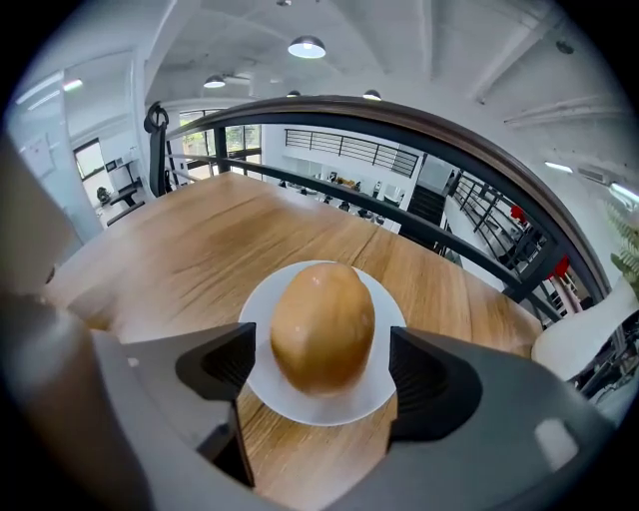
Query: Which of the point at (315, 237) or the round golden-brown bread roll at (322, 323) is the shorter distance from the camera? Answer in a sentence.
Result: The round golden-brown bread roll at (322, 323) is closer.
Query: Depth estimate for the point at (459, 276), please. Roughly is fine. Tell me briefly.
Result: Close to 0.21 m.
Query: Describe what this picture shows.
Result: A gripper reaches toward a golden-brown, bread-like roll on a white plate on a wooden table, beside a railing that overlooks a bright, open indoor space.
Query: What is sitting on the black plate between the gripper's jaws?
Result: The plate is white, not black, and it holds a golden-brown roll.
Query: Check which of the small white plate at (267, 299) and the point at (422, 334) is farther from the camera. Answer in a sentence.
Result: My answer is the small white plate at (267, 299).
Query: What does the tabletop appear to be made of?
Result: Wood or wood-look board
